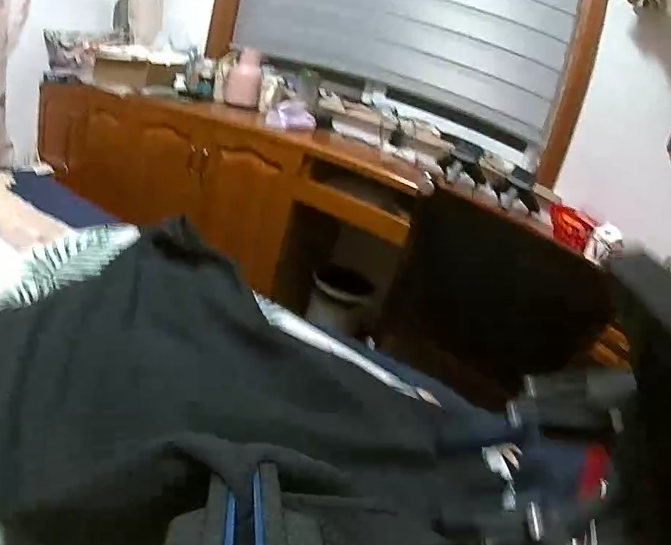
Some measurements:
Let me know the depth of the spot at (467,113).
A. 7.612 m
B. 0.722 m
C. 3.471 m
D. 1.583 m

D

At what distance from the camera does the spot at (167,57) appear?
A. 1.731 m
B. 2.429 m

A

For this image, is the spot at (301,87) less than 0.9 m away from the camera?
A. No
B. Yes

A

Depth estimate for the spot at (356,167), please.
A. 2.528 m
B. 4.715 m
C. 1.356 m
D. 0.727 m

C

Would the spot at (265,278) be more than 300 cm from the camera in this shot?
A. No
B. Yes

A

